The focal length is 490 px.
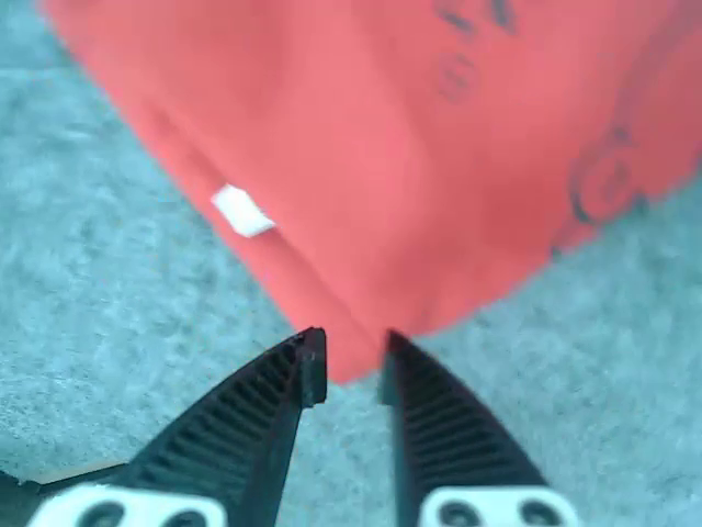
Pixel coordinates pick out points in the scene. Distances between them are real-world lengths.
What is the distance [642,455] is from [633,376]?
0.166ft

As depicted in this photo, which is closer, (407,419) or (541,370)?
(407,419)

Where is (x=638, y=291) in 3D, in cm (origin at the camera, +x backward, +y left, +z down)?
(-19.1, -10.7, 1.1)

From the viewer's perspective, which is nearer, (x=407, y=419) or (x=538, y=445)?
(x=407, y=419)

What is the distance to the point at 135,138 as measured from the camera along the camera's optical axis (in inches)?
6.69

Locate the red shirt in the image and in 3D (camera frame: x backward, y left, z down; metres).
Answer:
[362, 164], at (-0.170, 0.000, -0.034)

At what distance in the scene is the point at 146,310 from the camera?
205 mm

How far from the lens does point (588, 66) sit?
0.152m

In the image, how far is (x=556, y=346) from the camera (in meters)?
0.205

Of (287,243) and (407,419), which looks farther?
(287,243)

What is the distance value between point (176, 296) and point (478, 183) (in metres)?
0.127

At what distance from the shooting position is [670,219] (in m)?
0.175

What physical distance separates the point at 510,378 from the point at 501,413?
0.021 m

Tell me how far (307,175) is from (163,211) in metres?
0.057

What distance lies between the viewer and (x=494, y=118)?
0.526 feet

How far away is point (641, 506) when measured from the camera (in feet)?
0.822

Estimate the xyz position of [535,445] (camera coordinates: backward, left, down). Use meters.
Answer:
(-0.233, -0.082, 0.085)

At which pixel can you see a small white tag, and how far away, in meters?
(241,209), 0.180 meters

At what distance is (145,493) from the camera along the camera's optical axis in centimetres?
7.6
